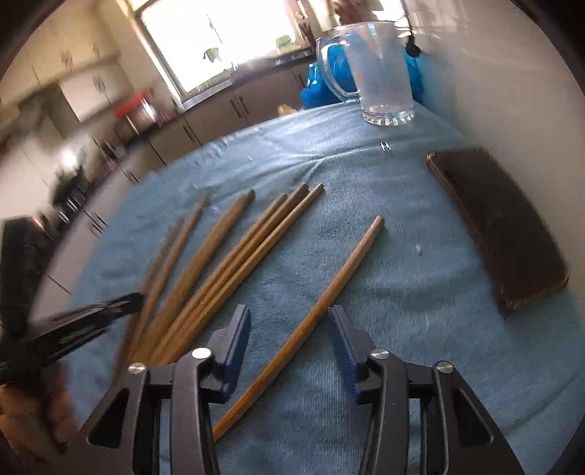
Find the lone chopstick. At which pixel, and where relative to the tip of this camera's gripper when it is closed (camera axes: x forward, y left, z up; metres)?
(329, 291), offset (0.004, -0.024, 0.012)

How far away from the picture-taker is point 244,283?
16.6cm

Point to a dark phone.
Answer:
(501, 227)

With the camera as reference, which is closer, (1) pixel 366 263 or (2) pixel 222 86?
(1) pixel 366 263

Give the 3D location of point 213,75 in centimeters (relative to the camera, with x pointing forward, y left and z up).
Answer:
(140.6, 64.2, 152.2)

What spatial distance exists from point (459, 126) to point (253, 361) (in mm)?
521

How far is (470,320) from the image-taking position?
0.303ft

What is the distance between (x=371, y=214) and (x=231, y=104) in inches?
52.74

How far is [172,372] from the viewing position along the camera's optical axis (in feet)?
0.224

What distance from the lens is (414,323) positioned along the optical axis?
0.351 ft

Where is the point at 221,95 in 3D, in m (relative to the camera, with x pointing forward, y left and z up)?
(1.057, 0.401, 0.932)

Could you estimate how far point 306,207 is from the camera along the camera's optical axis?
19.3 cm

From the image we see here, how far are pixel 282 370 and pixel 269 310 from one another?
42mm

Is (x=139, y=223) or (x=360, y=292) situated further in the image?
(x=139, y=223)

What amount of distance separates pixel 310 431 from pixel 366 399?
0.173 feet

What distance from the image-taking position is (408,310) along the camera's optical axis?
0.113 meters

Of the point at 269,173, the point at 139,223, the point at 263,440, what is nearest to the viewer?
the point at 263,440

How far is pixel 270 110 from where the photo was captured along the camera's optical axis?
3.752 feet

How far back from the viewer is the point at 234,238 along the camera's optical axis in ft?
0.661
